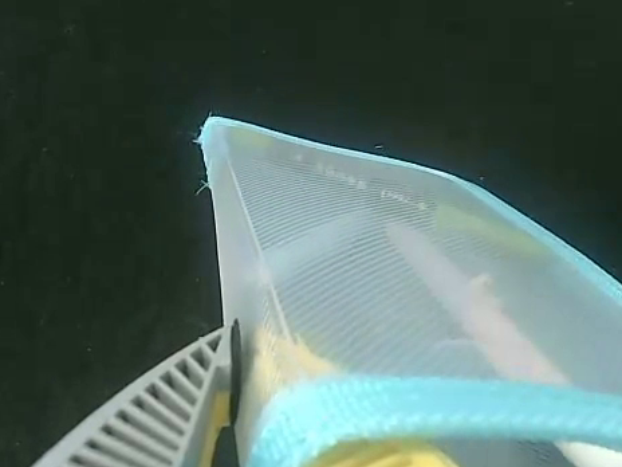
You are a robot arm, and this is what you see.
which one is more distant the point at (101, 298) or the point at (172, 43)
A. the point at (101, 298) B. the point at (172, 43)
B.
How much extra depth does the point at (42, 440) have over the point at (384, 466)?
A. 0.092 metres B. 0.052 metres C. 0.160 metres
C.
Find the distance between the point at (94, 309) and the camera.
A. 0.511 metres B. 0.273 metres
B.
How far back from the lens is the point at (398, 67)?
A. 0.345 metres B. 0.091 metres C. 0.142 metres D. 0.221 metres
A.
